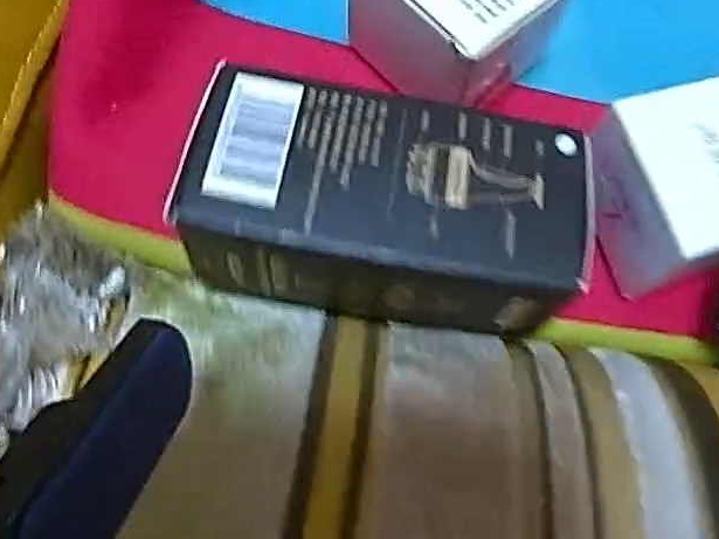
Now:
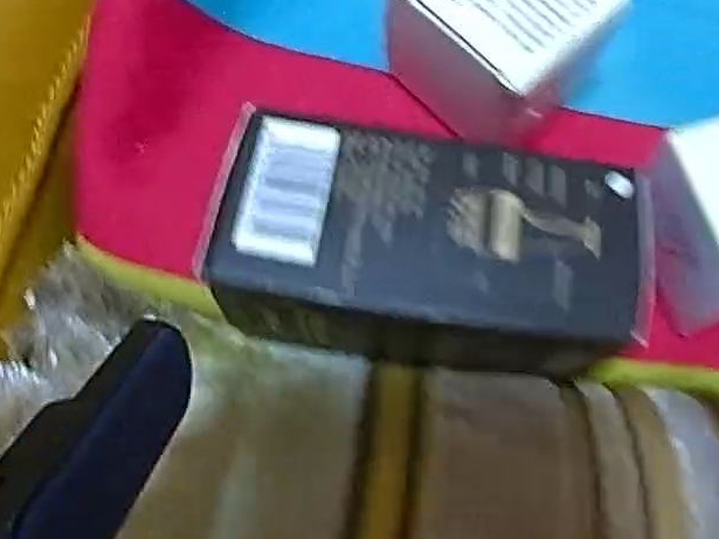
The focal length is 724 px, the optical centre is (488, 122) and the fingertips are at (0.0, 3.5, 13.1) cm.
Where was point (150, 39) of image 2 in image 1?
[127, 9]
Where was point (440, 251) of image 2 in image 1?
[395, 198]
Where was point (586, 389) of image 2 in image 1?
[534, 348]
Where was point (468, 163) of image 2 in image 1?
[423, 119]
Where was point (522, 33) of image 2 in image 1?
[476, 4]
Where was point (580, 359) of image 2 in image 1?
[527, 311]
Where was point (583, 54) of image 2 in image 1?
[535, 28]
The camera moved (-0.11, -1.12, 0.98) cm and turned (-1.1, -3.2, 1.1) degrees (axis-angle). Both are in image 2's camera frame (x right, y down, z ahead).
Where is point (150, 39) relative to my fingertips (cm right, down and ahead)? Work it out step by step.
Same point in image 1: (127, 9)
Lens distortion: too large to triangulate
Depth by eye: about 16.1 cm
Right of the camera: about -8.2 cm
Down from the camera: about -2.0 cm
From the fingertips = (right, down, depth) - fingertips = (-8.2, -2.0, 16.1) - (0.0, 3.5, 13.1) = (-8.2, -5.5, 3.0) cm
Is that point where the fingertips would close? no
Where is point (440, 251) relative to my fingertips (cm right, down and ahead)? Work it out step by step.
Same point in image 1: (395, 198)
Lens distortion: small
With the camera's turn undone = (395, 198) rotated by (1.1, 3.2, -1.1) degrees = (437, 185)
Disparity in y = 185 - 251 = -66 px
Pixels from centre = 185 - 122 = 63 px
Depth = (focal length * move down - pixels from centre * move ahead) / disparity = (724 * (-1.12) - 63 * 0.98) / (-66) = (-810.88 - 61.74) / (-66) = -872.62 / (-66) = 13.2 cm
Right of the camera = (x - centre x) * depth / focal length = (440 - 488) * 13.2 / 724 = -0.9 cm
Down from the camera = (y - centre y) * depth / focal length = (251 - 122) * 13.2 / 724 = 2.4 cm
From the fingertips = (right, down, depth) - fingertips = (-0.9, 2.4, 13.2) - (0.0, 3.5, 13.1) = (-0.9, -1.1, 0.1) cm
Is that point where the fingertips would close? maybe
